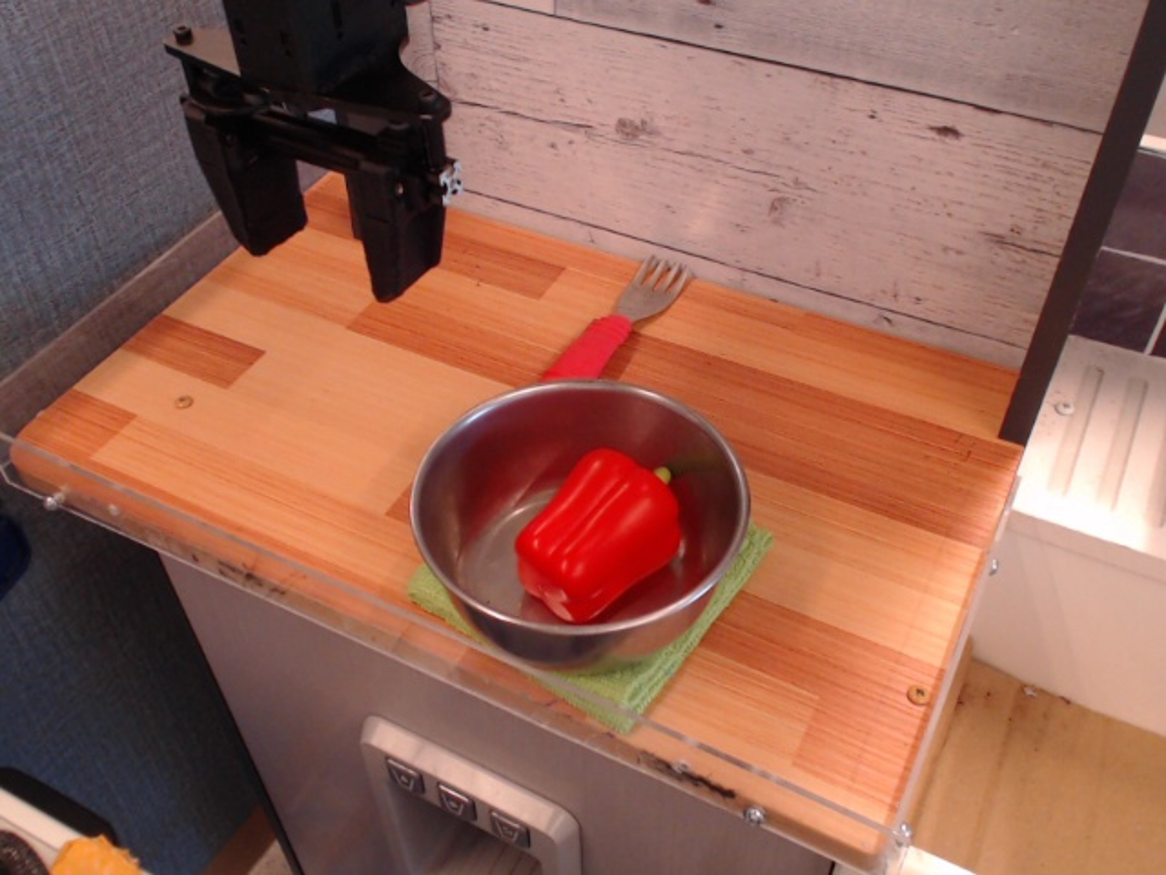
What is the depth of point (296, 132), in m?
0.329
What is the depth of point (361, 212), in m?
0.321
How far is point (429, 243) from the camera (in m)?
0.349
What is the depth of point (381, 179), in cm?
30.7
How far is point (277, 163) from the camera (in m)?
0.361
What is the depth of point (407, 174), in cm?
31.3
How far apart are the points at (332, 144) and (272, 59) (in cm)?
2.9
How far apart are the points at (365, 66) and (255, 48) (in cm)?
3.1
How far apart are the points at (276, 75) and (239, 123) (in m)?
0.038
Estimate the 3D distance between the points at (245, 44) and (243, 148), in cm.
4.5
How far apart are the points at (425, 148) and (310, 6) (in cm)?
4.7
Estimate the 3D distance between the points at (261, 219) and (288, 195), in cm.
1.4
